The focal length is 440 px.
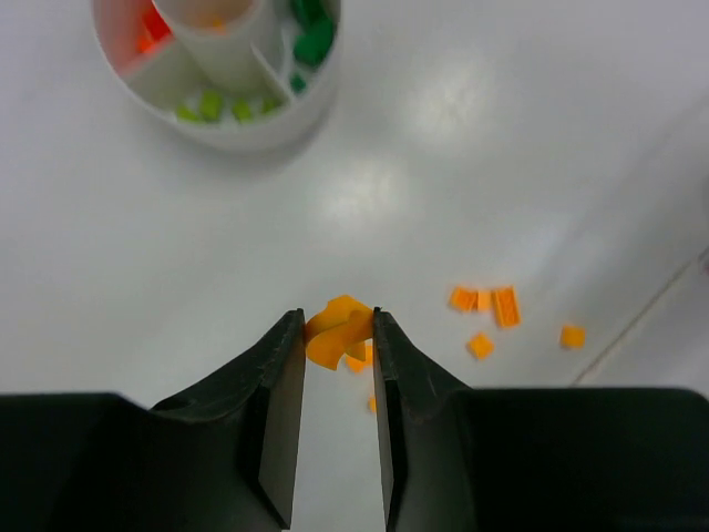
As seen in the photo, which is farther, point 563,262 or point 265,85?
point 563,262

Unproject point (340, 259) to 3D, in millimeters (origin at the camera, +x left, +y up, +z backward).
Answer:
(15, 6, -352)

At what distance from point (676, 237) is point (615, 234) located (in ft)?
0.178

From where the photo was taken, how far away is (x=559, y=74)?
0.355 meters

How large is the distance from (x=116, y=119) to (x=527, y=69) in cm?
33.3

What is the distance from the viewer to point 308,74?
1.047 feet

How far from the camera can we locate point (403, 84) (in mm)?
349

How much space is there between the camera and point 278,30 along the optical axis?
27.8 centimetres

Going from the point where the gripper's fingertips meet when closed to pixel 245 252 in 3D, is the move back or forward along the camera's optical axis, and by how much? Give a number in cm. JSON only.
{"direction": "forward", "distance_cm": 19.9}

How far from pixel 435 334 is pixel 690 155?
26.3 cm

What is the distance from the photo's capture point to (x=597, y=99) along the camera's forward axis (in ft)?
1.173

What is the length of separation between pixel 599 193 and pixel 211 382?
1.210 feet

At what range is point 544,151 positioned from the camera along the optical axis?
35.7cm

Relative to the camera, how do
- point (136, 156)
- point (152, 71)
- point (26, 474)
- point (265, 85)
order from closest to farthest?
point (26, 474), point (152, 71), point (265, 85), point (136, 156)

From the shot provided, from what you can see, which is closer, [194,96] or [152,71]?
[152,71]

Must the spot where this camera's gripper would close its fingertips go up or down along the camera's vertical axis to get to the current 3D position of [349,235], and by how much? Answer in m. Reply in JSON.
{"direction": "up", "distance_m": 0.044}

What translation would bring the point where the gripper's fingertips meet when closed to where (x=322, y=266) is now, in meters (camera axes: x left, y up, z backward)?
(0.022, 0.019, -0.203)

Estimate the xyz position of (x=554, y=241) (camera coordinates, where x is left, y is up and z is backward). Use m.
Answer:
(-0.163, 0.021, -0.360)

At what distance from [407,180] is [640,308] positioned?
227 mm

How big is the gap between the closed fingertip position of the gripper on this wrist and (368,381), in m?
0.223

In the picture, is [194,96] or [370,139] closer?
[194,96]

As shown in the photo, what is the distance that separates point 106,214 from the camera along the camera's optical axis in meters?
0.342

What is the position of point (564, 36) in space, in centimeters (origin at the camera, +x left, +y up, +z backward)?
(-16.9, 19.0, -35.4)

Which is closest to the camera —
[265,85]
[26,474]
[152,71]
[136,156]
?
[26,474]

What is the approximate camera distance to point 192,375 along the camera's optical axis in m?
0.350

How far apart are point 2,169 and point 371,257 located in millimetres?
298

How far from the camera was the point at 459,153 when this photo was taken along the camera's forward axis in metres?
0.353
